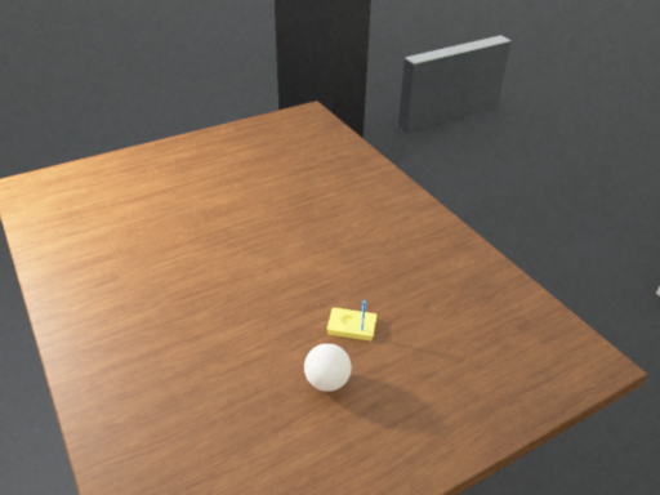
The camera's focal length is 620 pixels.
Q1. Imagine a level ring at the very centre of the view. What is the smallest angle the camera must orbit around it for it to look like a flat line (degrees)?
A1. 40

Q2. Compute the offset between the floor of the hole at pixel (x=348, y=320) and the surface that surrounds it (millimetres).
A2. 5

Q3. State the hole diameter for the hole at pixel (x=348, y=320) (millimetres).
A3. 24

